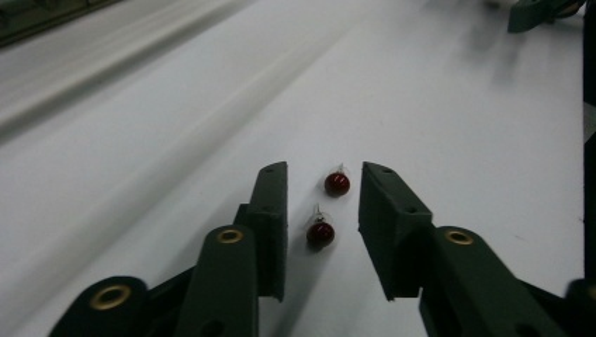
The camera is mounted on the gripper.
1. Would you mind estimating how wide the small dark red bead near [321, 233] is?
approximately 1.0 cm
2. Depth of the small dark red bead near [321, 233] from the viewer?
approximately 12.4 cm
